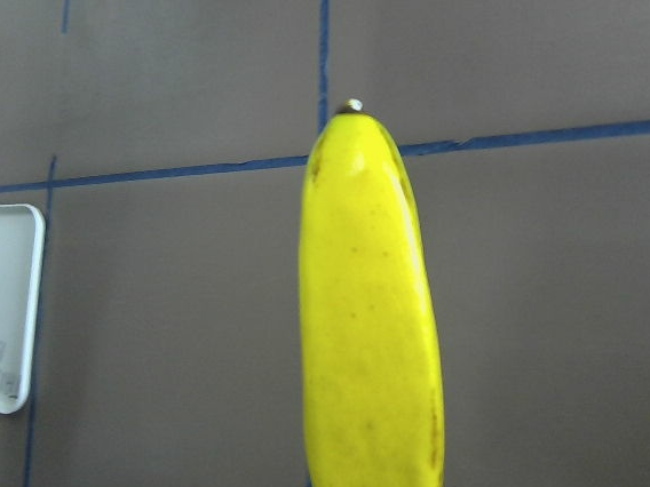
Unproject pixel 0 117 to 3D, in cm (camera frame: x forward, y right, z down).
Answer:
(76.2, -46.8, -18.3)

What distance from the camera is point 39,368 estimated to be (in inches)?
26.15

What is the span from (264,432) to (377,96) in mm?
329

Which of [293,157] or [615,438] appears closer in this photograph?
[615,438]

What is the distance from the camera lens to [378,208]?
0.14 metres

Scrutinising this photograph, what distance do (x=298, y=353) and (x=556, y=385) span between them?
221 millimetres

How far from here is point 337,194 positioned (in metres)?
0.14

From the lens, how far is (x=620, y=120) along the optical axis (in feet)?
1.25

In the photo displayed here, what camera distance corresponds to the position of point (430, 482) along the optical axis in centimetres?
13.0

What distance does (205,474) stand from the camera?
52.7 cm

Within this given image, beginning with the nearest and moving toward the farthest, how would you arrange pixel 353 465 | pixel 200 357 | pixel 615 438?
pixel 353 465
pixel 615 438
pixel 200 357

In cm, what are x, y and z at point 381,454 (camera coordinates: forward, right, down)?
(13.0, 1.4, 5.2)

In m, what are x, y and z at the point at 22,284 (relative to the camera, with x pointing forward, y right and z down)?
(0.694, -0.395, 0.053)

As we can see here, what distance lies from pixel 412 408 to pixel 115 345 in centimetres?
54.6

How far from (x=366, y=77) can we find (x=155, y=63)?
279mm

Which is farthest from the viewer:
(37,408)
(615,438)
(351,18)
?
(37,408)

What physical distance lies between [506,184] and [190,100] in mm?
357

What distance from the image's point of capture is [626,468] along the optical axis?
360 mm

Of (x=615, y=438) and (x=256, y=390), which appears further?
(x=256, y=390)

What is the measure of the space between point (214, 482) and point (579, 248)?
39.7 cm

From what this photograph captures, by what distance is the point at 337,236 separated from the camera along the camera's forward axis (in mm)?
140

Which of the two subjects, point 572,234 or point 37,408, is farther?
point 37,408

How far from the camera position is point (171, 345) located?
0.56 m
